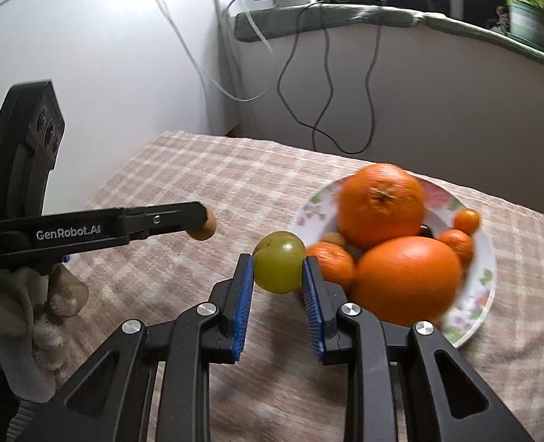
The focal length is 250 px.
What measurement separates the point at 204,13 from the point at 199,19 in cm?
2.4

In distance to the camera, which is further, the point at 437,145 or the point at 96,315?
the point at 437,145

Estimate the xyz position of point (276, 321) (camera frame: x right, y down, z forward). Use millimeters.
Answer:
(3, 79, 183)

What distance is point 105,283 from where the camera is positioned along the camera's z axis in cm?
22.1

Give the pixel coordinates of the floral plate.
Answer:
(478,296)

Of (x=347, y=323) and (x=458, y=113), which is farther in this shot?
(x=458, y=113)

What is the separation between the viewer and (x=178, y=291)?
21.1 centimetres

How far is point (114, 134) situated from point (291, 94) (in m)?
0.41

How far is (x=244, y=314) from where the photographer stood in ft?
0.28

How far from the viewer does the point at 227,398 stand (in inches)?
5.58

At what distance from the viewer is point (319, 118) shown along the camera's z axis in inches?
21.39

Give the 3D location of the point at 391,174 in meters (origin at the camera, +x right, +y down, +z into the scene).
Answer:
(0.090, -0.034, 0.169)

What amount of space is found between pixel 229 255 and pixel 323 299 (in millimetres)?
155

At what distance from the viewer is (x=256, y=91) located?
58.7 cm

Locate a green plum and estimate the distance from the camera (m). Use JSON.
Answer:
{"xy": [280, 261], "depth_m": 0.120}

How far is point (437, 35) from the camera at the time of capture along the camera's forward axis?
0.29 meters

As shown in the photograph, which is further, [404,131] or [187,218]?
[404,131]

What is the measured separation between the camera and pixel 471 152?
420mm

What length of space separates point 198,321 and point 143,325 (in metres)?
0.02
